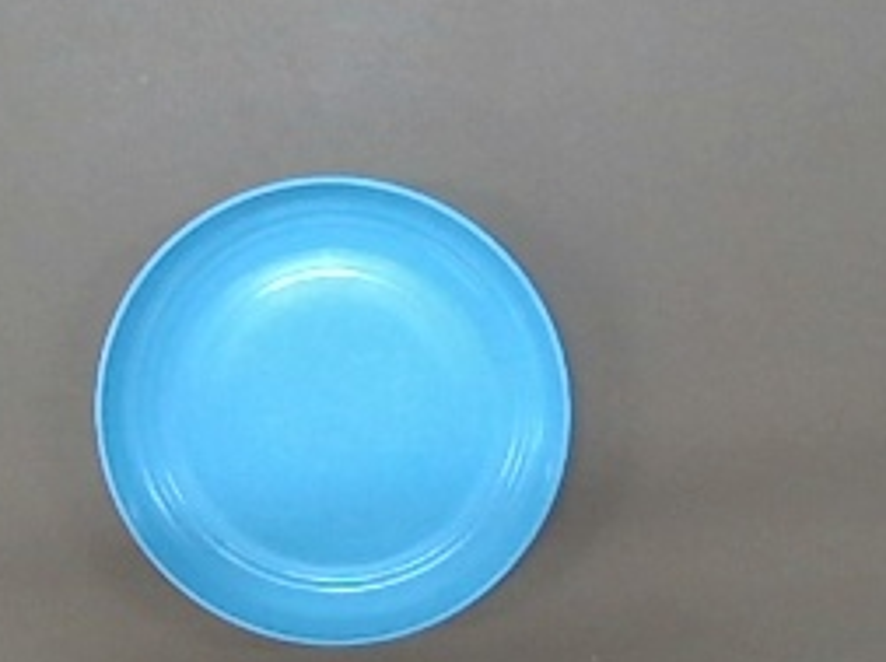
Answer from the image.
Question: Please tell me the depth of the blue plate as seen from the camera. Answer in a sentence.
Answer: Judging by eye, the blue plate is 23.0 inches from the camera.

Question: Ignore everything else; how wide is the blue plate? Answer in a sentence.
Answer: Measured across, the blue plate comes to 7.8 inches.

